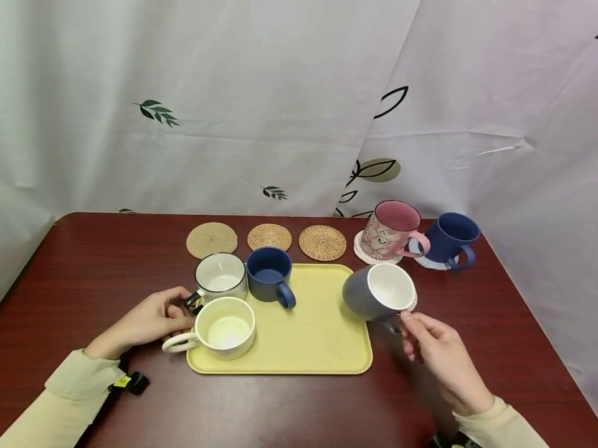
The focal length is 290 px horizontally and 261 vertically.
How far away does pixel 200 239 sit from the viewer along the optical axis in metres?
0.612

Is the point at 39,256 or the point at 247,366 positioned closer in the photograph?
the point at 247,366

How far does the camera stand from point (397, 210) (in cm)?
55.3

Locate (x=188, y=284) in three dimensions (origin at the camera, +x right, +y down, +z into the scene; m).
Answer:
(-0.219, 0.132, 0.553)

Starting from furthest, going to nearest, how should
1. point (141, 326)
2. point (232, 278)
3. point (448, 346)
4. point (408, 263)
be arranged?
1. point (408, 263)
2. point (232, 278)
3. point (141, 326)
4. point (448, 346)

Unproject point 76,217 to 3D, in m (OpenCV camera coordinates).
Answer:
(-0.513, -0.016, 0.624)

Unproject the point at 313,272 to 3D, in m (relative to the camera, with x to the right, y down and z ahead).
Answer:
(0.028, 0.110, 0.588)

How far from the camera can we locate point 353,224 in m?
0.714

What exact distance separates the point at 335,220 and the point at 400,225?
20.8 cm

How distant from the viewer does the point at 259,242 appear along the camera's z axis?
630mm

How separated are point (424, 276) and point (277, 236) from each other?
32.8cm

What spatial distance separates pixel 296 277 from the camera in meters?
0.580

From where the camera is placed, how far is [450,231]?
0.604m

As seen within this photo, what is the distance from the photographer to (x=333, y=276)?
591mm

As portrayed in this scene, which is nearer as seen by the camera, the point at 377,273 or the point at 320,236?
the point at 377,273

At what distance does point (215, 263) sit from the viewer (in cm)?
47.5

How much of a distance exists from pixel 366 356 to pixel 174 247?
1.447 feet

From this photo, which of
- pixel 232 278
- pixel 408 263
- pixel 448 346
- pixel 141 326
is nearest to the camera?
pixel 448 346

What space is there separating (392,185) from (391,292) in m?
0.293

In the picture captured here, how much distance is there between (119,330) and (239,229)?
31.6 cm

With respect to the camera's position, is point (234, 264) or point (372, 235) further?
point (372, 235)

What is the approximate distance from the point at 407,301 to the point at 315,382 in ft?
0.665

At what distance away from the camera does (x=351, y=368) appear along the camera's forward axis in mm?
473
